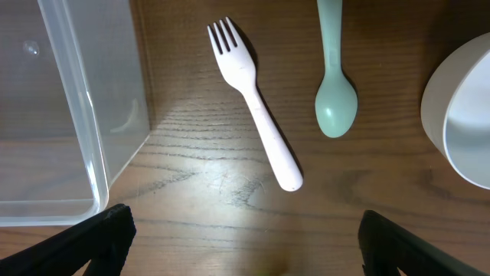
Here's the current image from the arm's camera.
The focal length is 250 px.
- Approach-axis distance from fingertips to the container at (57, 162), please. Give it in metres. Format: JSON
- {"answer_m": 0.13}
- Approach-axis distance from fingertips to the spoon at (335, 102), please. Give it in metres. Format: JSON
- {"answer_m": 0.12}
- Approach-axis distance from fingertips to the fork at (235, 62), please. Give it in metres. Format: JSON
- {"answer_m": 0.12}
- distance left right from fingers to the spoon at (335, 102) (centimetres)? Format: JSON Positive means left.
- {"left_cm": -7}
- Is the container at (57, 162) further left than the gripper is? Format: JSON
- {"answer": true}
